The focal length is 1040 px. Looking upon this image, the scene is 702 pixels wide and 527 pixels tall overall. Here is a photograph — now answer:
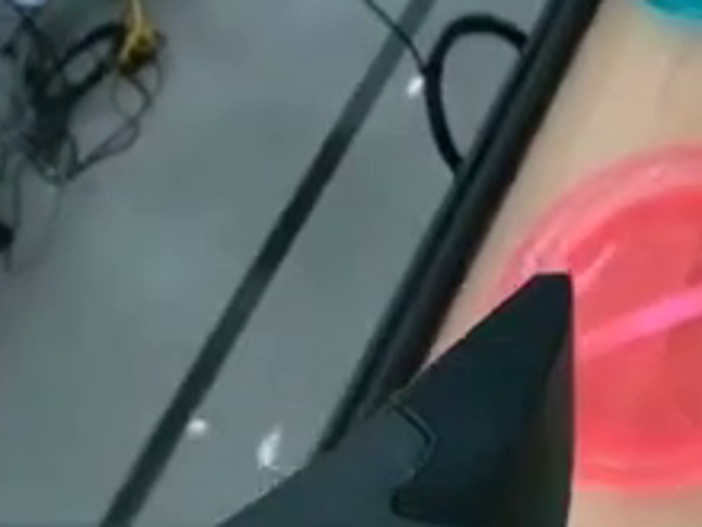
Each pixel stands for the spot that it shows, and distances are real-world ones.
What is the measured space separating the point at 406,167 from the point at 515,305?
1.885 meters

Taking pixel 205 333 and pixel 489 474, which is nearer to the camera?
pixel 489 474

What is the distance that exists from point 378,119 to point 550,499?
2040 mm

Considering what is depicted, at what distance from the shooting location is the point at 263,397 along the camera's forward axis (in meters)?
1.864

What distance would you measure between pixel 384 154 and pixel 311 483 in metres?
1.973

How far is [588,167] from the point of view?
49.8 centimetres

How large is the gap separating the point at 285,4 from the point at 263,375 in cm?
104.8

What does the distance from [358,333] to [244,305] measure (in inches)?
11.91

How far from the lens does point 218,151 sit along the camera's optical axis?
7.735 ft

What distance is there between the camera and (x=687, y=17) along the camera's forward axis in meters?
0.511

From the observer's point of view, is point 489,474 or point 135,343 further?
point 135,343

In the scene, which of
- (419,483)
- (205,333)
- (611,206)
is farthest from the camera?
(205,333)

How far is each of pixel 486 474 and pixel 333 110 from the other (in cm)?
216.5

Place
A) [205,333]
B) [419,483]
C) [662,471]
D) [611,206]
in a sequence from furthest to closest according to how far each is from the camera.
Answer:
[205,333], [611,206], [662,471], [419,483]

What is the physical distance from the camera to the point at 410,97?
207.9 centimetres

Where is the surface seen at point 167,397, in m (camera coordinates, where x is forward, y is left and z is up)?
(2.011, 0.315, -0.236)

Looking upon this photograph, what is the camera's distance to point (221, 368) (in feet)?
6.442

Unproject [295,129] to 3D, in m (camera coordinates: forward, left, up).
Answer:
(2.242, 0.110, 0.285)

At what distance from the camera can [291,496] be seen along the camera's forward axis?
6.5cm

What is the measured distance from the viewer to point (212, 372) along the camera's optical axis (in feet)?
6.463

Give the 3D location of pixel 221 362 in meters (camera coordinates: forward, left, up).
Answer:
(1.974, 0.218, -0.172)

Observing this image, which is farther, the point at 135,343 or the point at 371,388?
the point at 135,343

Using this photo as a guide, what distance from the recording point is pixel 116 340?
2.196m
